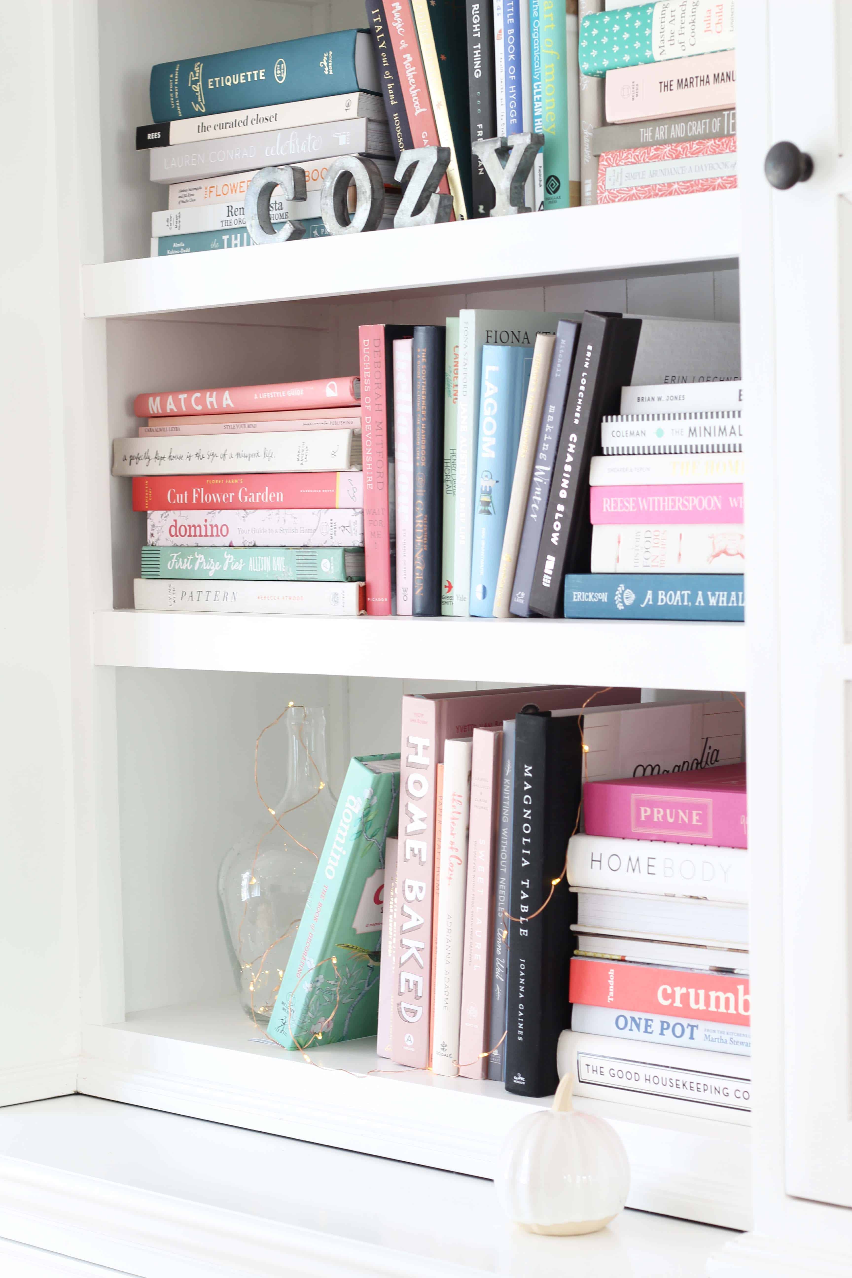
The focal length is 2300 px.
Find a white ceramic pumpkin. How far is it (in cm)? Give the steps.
Position in the image: (562, 1169)
Edge pixels: (561, 1232), (566, 1074)
Size in the image = √((566 − 561)² + (1232 − 1074)²) = 158 px
True size ≈ 9.9 cm
Depth = focal length × true size / size in the image = 2300 × 9.9 / 158 = 144.1 cm
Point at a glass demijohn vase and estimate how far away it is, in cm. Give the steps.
Position in the image: (277, 867)
Edge pixels: (247, 1012), (316, 708)
Size in the image = √((316 − 247)² + (1012 − 708)²) = 312 px
True size ≈ 24.5 cm
Depth = focal length × true size / size in the image = 2300 × 24.5 / 312 = 180.6 cm
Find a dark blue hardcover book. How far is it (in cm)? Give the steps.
Position in the image: (427, 468)
Edge pixels: (427, 616), (429, 325)
Size in the image = √((429 − 427)² + (616 − 325)²) = 291 px
True size ≈ 20.8 cm
Depth = focal length × true size / size in the image = 2300 × 20.8 / 291 = 164.4 cm
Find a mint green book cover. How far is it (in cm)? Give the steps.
Position in the image: (343, 918)
Edge pixels: (312, 1046), (381, 754)
Size in the image = √((381 − 312)² + (1046 − 754)²) = 300 px
True size ≈ 22.0 cm
Depth = focal length × true size / size in the image = 2300 × 22.0 / 300 = 168.7 cm
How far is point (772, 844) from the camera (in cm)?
135.2
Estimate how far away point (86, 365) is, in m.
1.76
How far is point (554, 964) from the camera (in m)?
1.55
